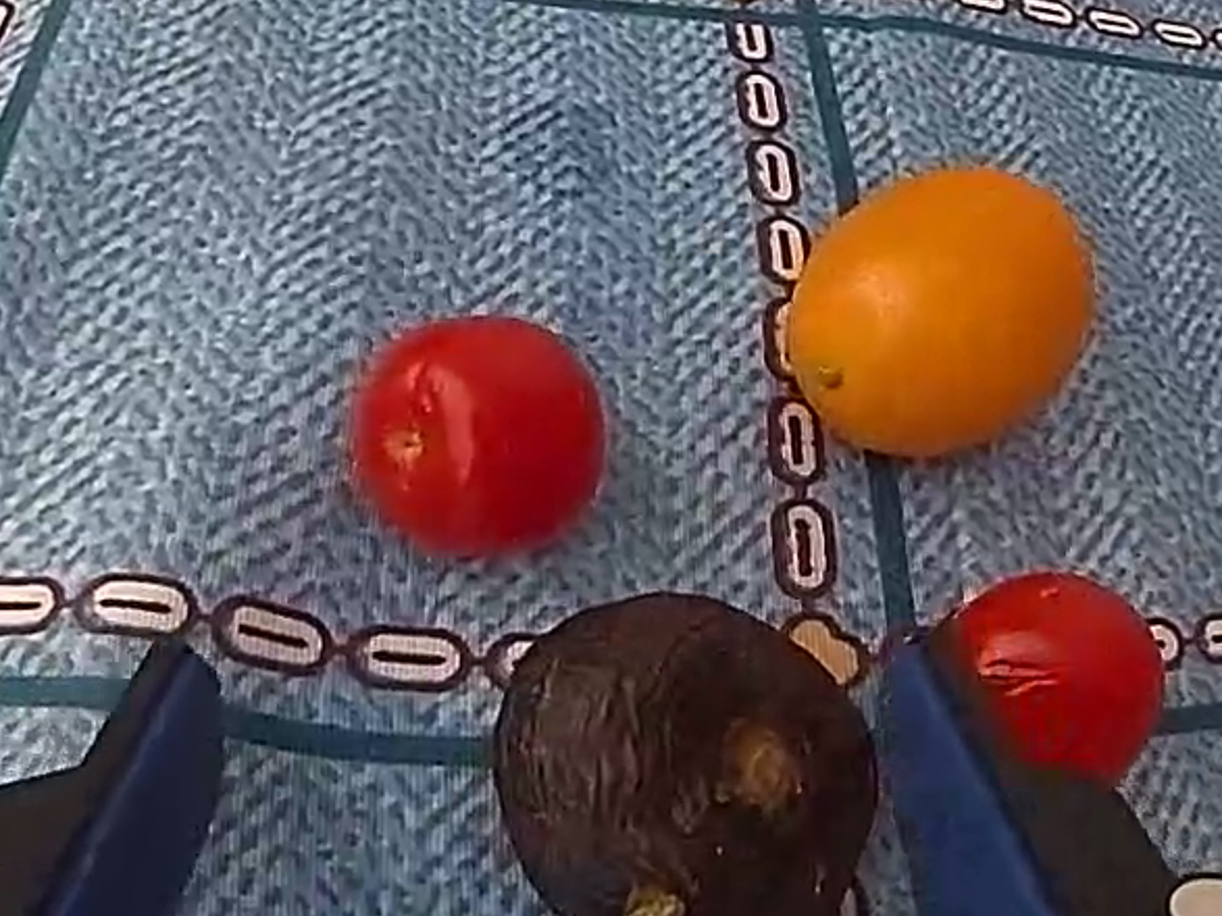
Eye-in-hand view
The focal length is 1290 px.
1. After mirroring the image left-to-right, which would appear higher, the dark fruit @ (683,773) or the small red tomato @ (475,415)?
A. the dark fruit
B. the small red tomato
B
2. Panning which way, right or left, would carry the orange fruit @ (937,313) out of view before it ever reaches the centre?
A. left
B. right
A
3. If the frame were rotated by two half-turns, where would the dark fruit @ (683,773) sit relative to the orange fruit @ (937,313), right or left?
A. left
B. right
A
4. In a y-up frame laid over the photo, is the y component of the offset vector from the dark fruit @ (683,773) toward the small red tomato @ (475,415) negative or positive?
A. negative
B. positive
B
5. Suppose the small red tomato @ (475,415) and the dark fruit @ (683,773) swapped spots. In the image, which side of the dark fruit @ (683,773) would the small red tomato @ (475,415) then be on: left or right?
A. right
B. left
A
